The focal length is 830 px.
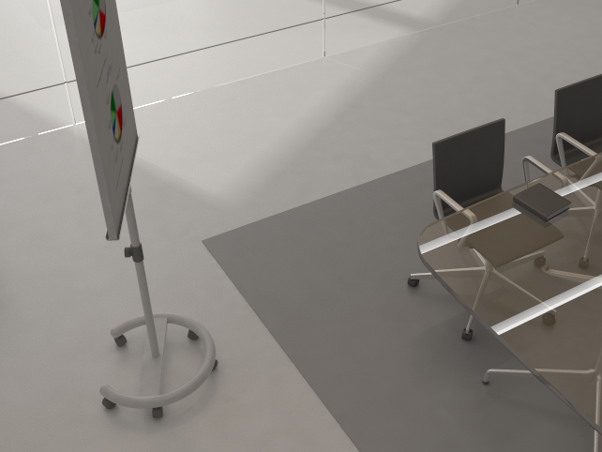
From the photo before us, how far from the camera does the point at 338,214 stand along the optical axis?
4.64 meters

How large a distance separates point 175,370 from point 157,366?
0.14 meters

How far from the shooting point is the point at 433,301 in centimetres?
408

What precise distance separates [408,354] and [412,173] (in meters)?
1.45

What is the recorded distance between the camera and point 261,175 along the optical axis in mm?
4958

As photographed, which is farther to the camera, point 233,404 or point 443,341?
point 443,341

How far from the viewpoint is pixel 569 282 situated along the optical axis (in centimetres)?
310

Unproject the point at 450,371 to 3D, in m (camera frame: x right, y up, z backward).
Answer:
(0.67, -0.65, -3.72)

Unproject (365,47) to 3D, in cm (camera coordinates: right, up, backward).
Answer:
(49, 136, -627)

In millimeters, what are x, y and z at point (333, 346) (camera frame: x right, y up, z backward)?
(151, -557, -3857)

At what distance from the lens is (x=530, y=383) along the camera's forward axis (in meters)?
3.65

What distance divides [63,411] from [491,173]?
2.23 m

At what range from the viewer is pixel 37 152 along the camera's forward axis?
17.1 ft

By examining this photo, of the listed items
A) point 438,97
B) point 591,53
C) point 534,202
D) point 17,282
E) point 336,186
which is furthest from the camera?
point 591,53

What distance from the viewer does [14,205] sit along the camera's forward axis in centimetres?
477

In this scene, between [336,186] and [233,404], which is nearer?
[233,404]

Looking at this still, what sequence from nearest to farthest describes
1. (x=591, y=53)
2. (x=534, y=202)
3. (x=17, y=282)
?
(x=534, y=202)
(x=17, y=282)
(x=591, y=53)

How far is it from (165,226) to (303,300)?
97cm

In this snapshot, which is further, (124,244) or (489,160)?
(124,244)

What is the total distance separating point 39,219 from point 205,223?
919mm

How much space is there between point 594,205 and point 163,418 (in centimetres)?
203

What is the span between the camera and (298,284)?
4.20 m

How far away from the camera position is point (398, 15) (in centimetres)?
629
